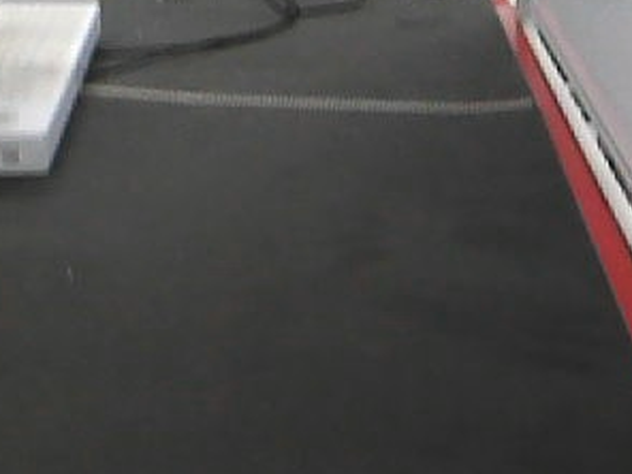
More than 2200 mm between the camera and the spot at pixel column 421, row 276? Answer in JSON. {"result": false}
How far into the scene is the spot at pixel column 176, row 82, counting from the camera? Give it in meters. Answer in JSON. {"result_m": 1.352}
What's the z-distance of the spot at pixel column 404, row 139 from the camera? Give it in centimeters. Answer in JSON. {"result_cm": 117.5}
